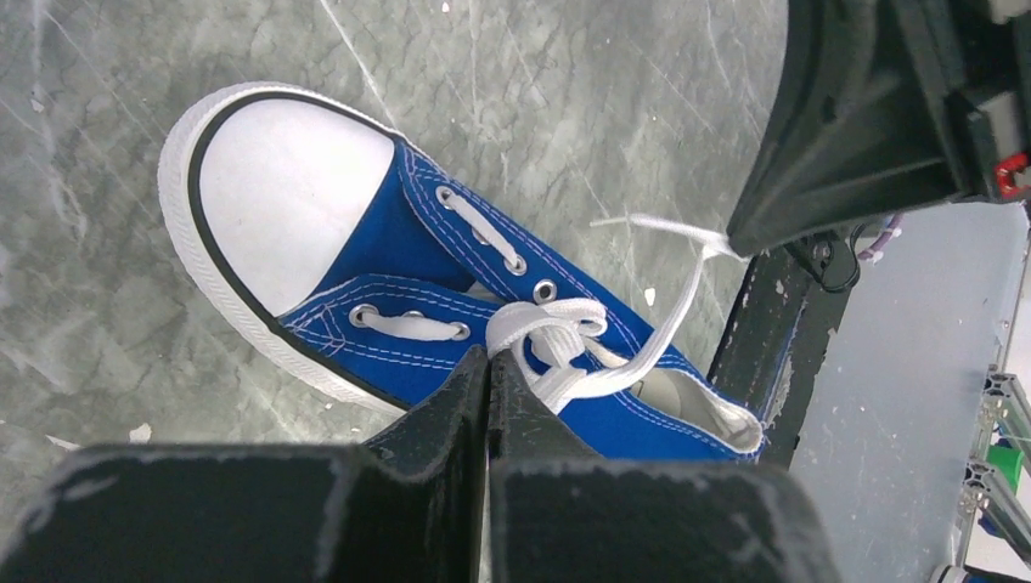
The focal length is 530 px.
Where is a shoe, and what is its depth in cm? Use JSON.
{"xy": [353, 258], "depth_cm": 16.6}
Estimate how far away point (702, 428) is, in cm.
23.8
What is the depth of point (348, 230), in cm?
16.3
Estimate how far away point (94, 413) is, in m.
0.163
